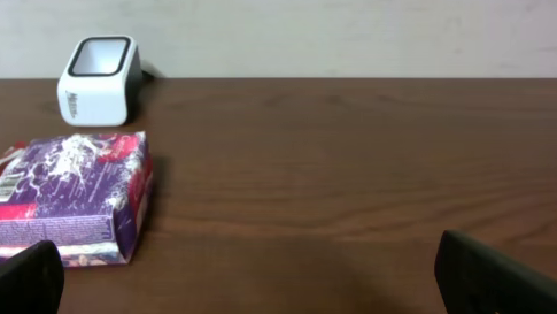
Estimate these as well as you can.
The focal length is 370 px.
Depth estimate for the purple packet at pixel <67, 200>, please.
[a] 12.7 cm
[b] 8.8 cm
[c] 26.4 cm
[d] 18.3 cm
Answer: [c]
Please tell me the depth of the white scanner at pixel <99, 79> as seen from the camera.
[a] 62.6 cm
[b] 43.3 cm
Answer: [b]
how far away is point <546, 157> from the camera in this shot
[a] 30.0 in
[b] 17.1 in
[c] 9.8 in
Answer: [b]
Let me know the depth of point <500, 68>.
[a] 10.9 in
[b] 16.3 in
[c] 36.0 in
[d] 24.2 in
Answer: [d]
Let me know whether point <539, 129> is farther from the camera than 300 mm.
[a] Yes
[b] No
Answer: [a]
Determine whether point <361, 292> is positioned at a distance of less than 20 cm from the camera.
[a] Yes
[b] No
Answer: [b]
